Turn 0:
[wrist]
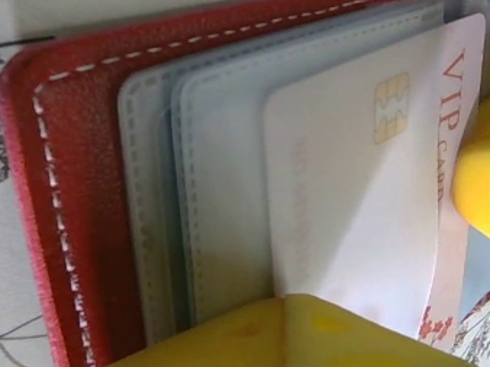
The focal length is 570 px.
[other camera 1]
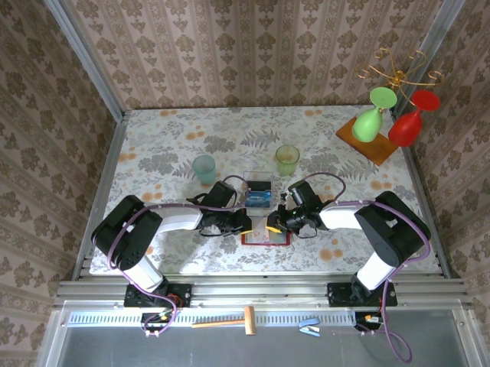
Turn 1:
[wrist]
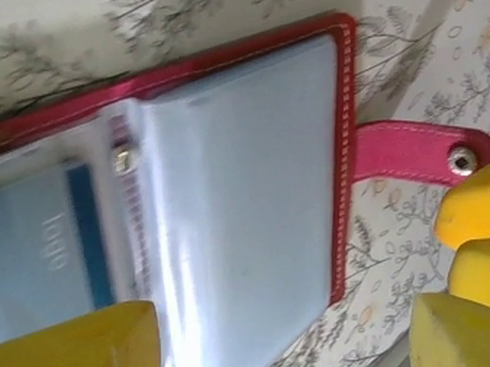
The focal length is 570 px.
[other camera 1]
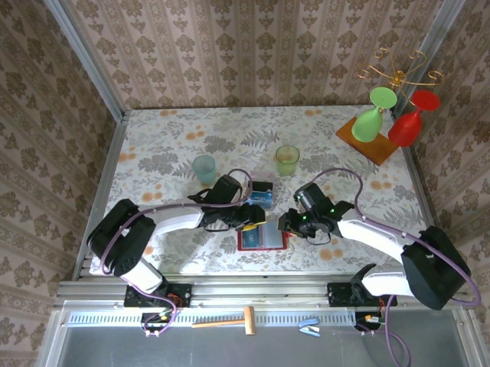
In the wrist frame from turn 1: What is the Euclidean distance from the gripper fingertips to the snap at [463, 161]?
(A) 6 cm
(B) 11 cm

B

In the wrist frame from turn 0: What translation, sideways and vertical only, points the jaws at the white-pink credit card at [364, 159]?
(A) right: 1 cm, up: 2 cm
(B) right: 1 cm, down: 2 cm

A

